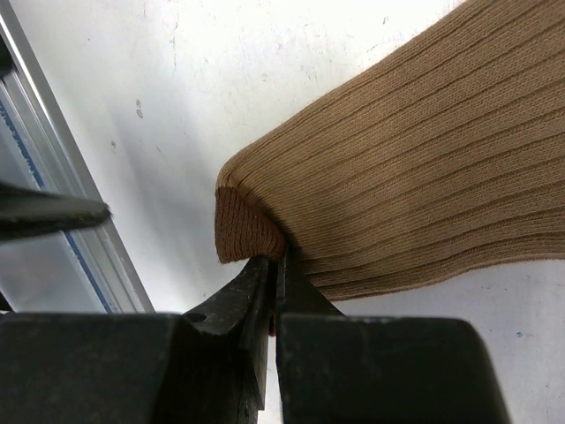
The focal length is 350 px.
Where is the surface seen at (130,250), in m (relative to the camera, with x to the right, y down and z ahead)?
(-0.116, 0.029, 0.251)

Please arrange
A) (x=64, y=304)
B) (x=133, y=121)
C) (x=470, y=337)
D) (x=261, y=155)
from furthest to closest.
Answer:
(x=64, y=304), (x=133, y=121), (x=261, y=155), (x=470, y=337)

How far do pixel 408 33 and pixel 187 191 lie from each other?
12.7 cm

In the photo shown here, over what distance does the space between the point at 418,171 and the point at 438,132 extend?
0.01 meters

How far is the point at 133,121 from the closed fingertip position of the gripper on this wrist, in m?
0.10

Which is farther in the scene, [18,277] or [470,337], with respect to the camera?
[18,277]

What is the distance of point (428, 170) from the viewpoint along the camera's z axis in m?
0.10

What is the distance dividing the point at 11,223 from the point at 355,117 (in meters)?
0.10

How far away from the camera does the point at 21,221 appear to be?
9.5cm

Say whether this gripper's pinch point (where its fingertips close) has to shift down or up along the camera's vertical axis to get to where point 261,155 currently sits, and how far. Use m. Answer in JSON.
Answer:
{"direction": "up", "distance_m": 0.038}

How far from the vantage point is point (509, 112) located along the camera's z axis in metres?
0.08

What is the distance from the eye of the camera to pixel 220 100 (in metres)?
0.14

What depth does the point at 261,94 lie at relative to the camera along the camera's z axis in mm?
127

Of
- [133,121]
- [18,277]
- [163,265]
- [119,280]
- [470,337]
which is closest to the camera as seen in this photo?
[470,337]

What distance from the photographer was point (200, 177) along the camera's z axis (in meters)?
0.17

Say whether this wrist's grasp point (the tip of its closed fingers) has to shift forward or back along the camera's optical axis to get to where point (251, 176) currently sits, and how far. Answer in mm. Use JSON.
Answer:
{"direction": "back", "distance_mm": 19}

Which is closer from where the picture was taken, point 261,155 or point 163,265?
point 261,155

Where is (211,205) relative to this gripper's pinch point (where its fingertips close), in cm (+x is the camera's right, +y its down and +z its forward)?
(-3.4, -2.1, 2.4)

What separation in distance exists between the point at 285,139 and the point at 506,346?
103mm

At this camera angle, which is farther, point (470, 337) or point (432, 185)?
point (432, 185)

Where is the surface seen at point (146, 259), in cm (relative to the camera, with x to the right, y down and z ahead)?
(-10.1, 3.4, 24.2)

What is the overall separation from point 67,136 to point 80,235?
95 mm

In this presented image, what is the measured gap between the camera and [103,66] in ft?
0.57

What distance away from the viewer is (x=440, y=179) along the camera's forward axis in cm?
9.6

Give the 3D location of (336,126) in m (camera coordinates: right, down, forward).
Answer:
(0.014, -0.026, 0.106)

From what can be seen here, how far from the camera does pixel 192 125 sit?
0.510 feet

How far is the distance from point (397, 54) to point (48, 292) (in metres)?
0.48
